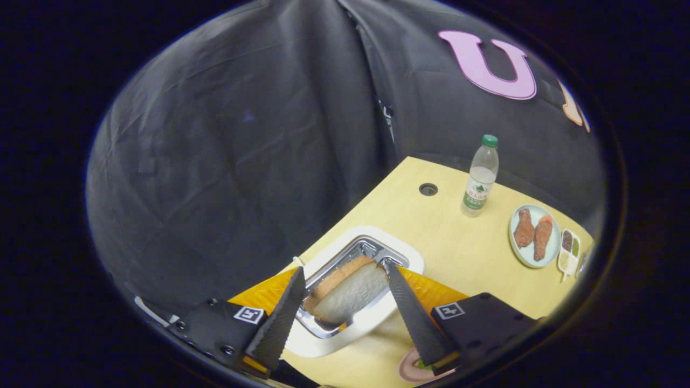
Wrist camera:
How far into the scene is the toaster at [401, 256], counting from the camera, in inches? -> 7.1 in
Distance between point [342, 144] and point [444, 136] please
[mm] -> 367 mm
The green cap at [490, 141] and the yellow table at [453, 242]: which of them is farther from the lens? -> the yellow table
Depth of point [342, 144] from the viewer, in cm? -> 58.4 cm
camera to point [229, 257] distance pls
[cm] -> 46.8 cm
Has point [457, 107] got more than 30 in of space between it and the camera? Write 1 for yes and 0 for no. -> 0
